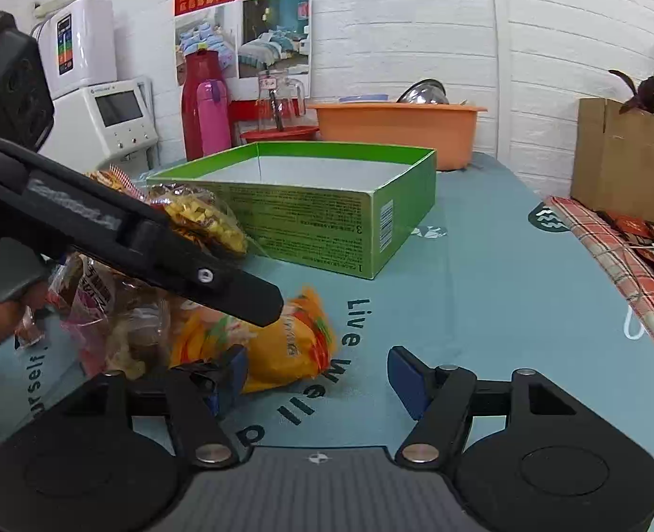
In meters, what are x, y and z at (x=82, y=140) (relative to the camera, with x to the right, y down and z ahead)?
(-0.634, -0.327, 0.719)

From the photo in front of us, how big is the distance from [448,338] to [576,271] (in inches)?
6.09

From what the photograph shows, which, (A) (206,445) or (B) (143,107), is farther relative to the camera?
(B) (143,107)

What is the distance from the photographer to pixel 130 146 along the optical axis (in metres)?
0.80

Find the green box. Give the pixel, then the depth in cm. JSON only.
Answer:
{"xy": [317, 222], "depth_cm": 26.2}

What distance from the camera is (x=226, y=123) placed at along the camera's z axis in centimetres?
67.8

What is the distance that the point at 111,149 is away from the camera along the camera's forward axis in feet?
2.43

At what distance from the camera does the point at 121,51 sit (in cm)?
80.4

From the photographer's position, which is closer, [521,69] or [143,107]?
[521,69]

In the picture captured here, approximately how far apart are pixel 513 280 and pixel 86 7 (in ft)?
3.60

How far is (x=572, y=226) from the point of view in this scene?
0.55m

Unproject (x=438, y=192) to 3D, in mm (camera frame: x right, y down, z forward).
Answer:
(150, -98, 455)

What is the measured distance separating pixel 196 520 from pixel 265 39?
2.946ft

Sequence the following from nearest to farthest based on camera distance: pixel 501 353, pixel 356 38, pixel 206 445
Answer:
pixel 206 445
pixel 501 353
pixel 356 38

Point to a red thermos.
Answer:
(192, 107)

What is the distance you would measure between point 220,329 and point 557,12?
91.9 cm

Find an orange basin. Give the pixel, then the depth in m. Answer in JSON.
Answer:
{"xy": [398, 127], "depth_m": 0.533}

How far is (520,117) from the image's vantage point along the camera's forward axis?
0.68 meters

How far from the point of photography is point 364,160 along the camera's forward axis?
43.3cm

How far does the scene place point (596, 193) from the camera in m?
0.57
